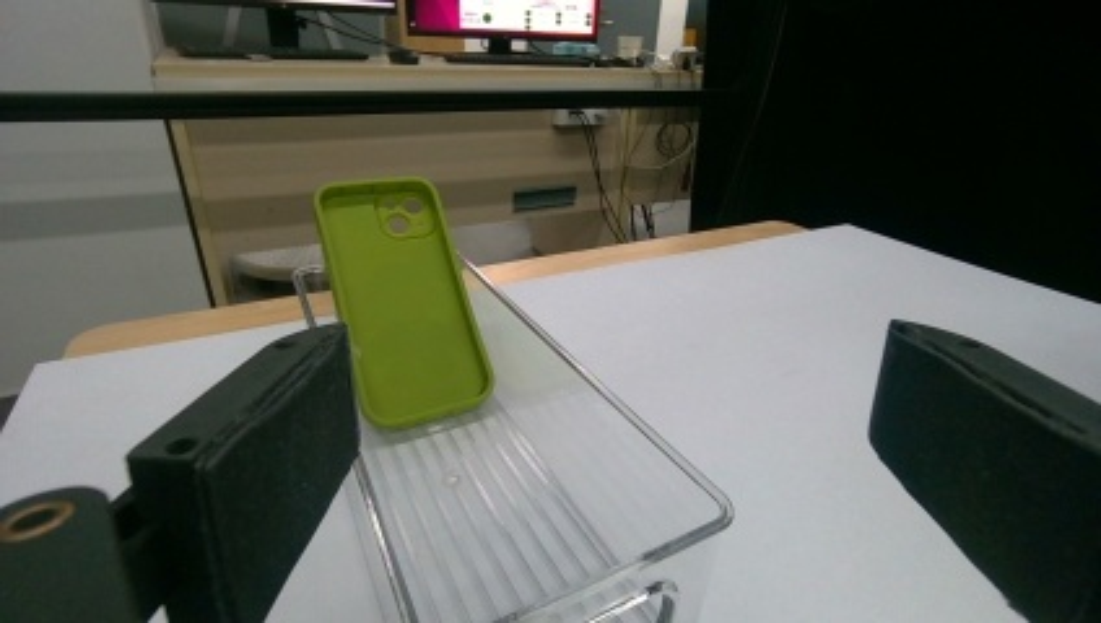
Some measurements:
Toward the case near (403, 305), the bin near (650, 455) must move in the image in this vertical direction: up.
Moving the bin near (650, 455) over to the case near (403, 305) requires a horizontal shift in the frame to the left.
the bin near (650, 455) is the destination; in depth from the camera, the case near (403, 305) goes closer
